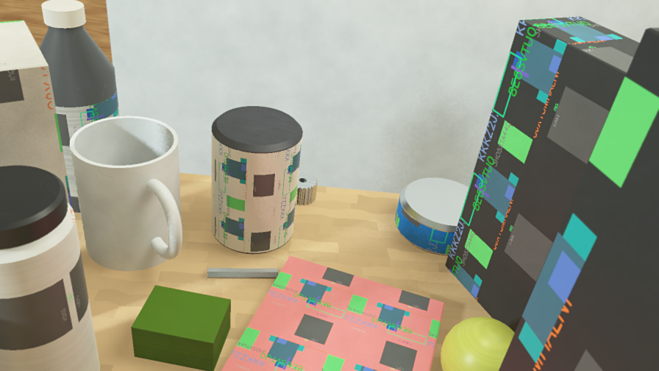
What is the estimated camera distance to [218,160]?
0.455 meters

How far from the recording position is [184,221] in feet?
1.726

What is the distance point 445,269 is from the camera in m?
0.512

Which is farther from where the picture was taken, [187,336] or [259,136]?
[259,136]

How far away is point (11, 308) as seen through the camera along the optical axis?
0.962 feet

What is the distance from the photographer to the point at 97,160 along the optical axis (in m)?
0.474

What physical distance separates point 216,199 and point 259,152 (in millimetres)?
70

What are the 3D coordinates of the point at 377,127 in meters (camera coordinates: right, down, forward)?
(0.077, -0.092, 0.913)

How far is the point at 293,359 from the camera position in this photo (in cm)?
39.7

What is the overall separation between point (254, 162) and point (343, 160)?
1.682ft

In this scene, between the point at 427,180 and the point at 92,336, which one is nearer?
the point at 92,336

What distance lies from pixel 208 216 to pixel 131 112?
1.435 ft

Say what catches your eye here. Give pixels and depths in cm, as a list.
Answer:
- can [430, 213]: 52.0 cm
- block [182, 328]: 38.5 cm
- gear [306, 189]: 55.6 cm

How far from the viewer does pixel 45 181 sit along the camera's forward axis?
30.1 cm

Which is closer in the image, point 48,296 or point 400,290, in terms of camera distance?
point 48,296

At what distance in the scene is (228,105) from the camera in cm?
89.2

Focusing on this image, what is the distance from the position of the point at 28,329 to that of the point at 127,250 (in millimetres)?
151

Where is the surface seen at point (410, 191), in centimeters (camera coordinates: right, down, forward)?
(7.7, 0.6, 54.5)
